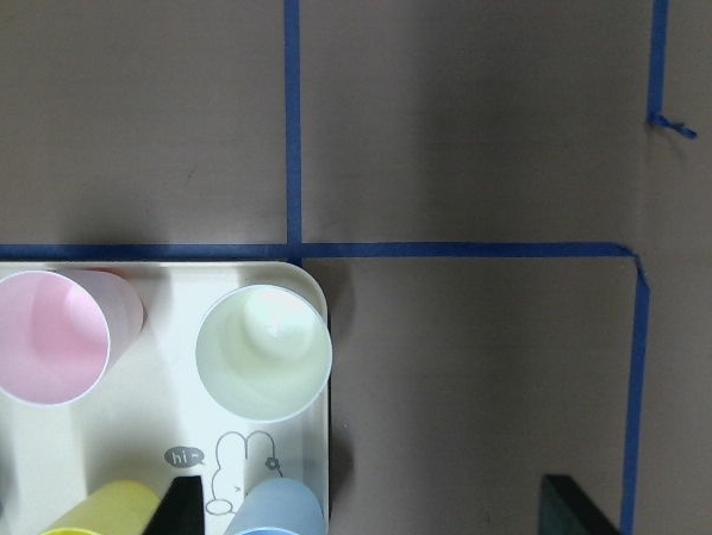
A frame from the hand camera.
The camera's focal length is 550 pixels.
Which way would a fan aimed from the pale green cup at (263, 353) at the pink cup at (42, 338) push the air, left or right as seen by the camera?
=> Left
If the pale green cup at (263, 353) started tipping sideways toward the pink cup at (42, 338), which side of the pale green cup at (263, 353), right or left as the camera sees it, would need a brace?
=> Left
